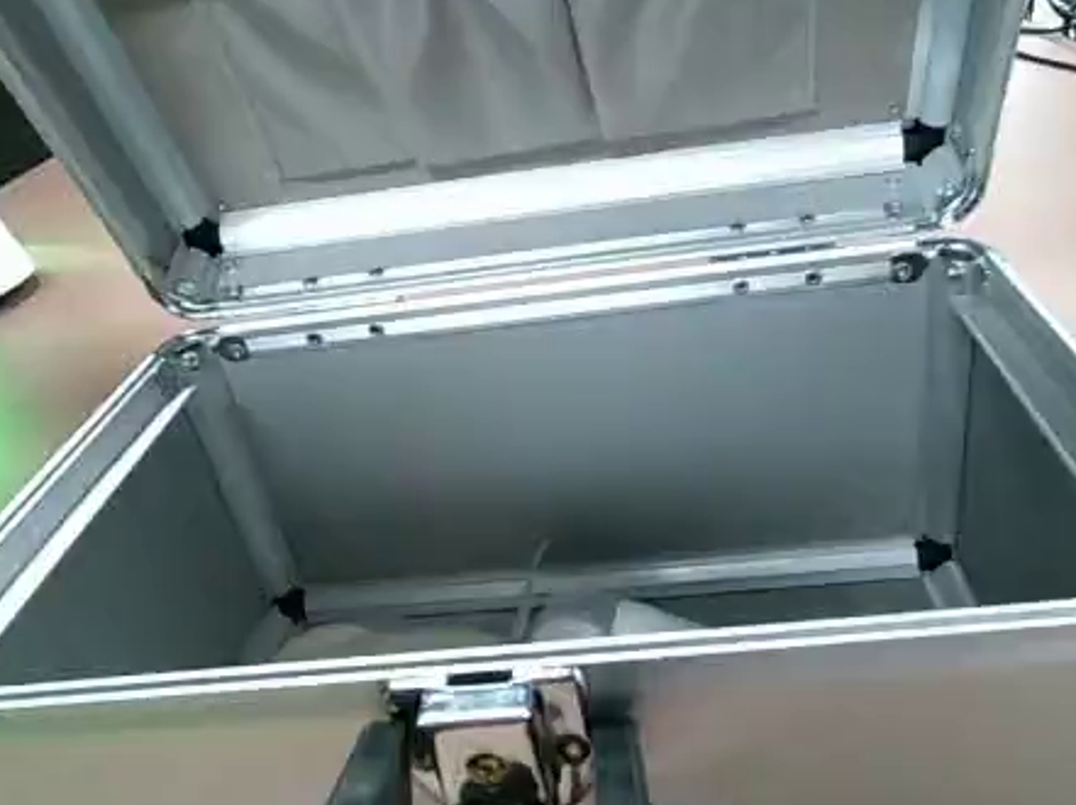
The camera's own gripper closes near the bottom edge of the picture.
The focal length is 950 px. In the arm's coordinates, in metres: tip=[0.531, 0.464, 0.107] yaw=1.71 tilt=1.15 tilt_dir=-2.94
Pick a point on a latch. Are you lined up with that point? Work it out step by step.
Latch: pixel (506, 767)
Going straight down, the gripper lands at: (502, 766)
Gap right in the image ≈ 0.003 m
Gap up in the image ≈ -0.008 m
Image right, in the arm's axes = (cos(yaw), sin(yaw)) = (cos(1.71), sin(1.71)) = (-0.139, 0.990)
Image up, in the arm's axes = (-sin(yaw), cos(yaw)) = (-0.990, -0.139)
Move = gap right * image right + gap up * image up = 0.003 * (-0.139, 0.990) + (-0.008) * (-0.990, -0.139) = (0.008, 0.004) m
New position = tip + move = (0.531, 0.464) + (0.008, 0.004) = (0.539, 0.468) m
Distance to move = sqrt(0.008^2 + 0.004^2) = 0.009 m
Lined up (within 0.02 m)? 0.009 < 0.02, so yes
